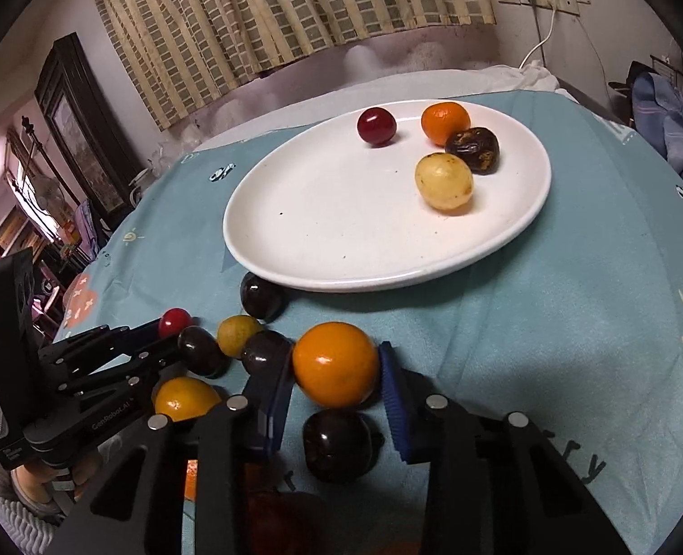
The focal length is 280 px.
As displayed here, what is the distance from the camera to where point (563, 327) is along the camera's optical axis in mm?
96

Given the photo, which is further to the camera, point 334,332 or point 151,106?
point 151,106

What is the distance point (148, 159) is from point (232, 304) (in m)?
1.674

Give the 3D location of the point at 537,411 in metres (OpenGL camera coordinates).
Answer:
(0.081, -0.054, -0.083)

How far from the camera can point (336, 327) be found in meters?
0.112

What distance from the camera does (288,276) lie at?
13.5cm

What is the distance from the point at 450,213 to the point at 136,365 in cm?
21.2

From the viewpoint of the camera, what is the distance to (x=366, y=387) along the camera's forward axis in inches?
4.05

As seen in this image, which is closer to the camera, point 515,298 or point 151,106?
point 515,298

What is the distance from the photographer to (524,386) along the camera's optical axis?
0.092 meters

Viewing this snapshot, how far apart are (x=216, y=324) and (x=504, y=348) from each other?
178 mm

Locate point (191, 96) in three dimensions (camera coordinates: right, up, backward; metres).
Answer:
(-0.641, 0.780, -0.873)

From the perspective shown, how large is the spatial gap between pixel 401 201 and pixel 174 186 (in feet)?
1.544

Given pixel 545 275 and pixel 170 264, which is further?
pixel 170 264

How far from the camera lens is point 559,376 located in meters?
0.086

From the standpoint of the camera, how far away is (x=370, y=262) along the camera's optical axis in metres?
0.163

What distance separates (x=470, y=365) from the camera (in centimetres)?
10.8
